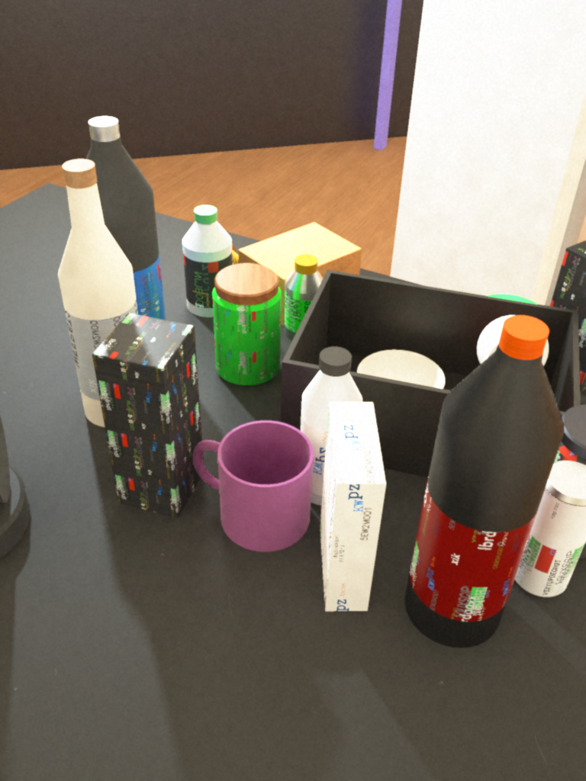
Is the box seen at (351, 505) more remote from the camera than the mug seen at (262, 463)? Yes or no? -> no
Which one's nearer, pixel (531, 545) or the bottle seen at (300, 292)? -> pixel (531, 545)
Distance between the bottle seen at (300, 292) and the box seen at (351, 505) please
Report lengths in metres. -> approximately 0.431 m
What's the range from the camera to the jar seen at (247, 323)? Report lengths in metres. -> approximately 0.878 m
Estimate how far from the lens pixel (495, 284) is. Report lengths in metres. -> approximately 2.120 m
